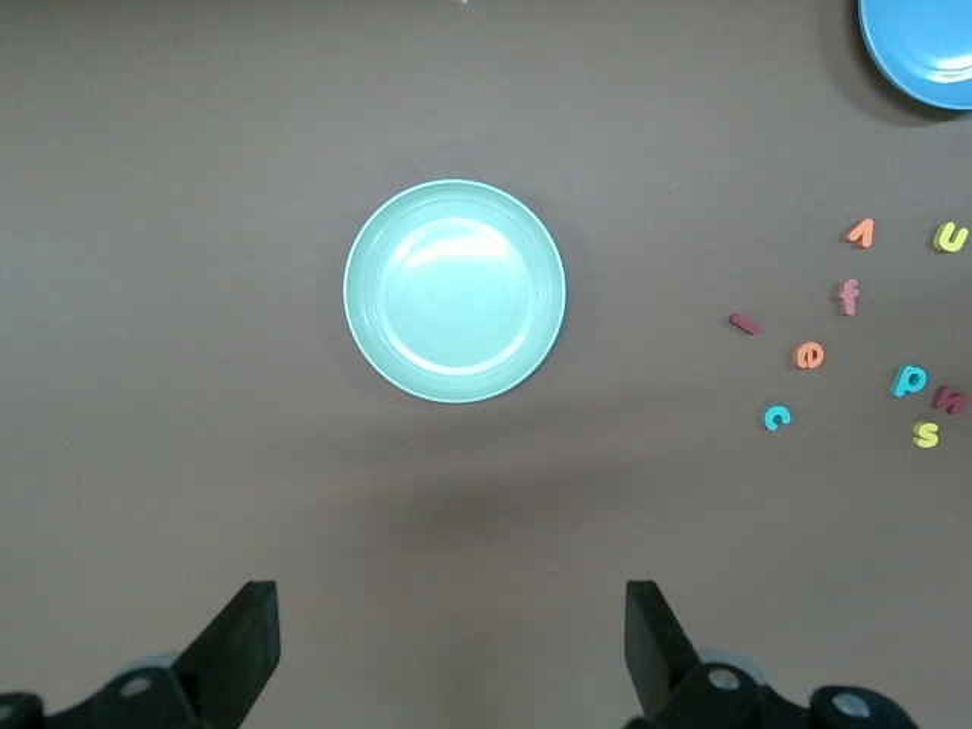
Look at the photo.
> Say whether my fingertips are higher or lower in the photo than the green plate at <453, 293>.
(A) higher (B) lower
B
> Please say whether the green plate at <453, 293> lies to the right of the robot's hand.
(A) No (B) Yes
A
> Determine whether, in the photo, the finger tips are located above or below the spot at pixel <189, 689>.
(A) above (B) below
A
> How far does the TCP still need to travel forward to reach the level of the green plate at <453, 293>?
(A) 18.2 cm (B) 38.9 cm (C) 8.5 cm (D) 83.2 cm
B
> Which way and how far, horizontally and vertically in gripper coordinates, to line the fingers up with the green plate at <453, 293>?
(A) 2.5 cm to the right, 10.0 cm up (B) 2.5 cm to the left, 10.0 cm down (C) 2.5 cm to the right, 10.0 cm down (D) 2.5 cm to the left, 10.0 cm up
D
